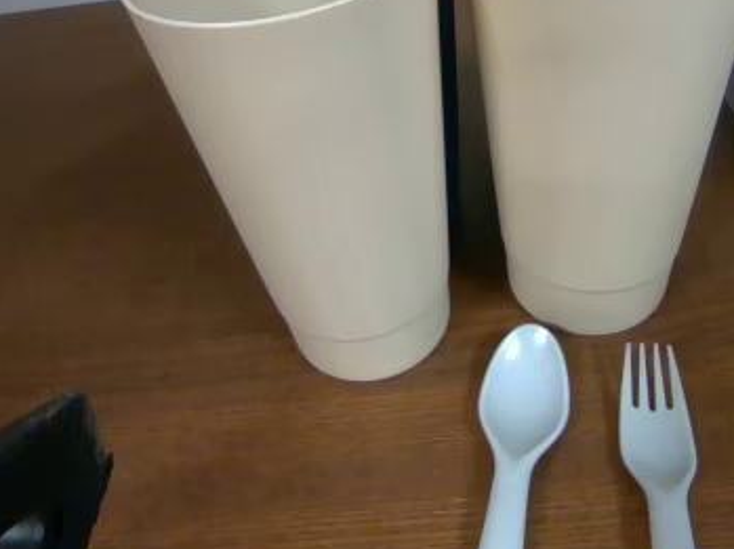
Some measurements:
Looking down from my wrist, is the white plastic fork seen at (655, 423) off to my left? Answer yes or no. no
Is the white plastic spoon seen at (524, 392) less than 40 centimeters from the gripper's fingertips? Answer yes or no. yes
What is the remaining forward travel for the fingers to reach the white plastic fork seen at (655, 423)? approximately 4 inches
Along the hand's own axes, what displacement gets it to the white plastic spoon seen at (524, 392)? right: 1 inch, down: 4 inches and forward: 5 inches
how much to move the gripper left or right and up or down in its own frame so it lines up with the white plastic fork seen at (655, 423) right: 3 inches and down: 4 inches
